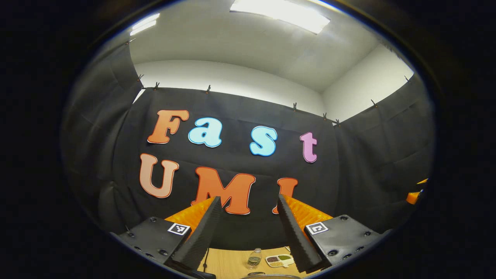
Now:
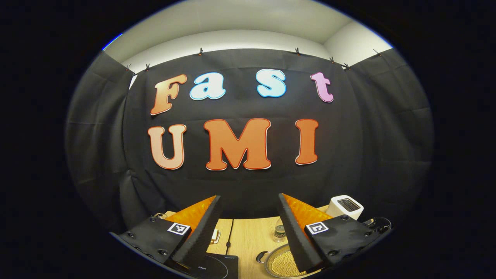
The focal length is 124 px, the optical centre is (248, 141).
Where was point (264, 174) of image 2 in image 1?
[243, 218]
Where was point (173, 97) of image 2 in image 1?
[172, 131]
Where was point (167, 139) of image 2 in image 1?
[158, 170]
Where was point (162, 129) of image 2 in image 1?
[155, 159]
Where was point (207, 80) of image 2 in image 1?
[207, 125]
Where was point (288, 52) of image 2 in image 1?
[286, 107]
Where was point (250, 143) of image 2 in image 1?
[234, 193]
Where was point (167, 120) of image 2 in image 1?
[162, 153]
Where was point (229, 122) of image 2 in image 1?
[219, 172]
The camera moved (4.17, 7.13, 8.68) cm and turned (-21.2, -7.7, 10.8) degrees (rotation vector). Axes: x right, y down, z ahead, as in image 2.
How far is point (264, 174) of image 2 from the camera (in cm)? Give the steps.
In image 1: (243, 218)
Lens distortion: too large to triangulate
Estimated depth ~ 68.0 cm
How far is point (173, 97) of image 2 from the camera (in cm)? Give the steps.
In image 1: (172, 131)
Lens distortion: too large to triangulate
Estimated depth ~ 65.1 cm
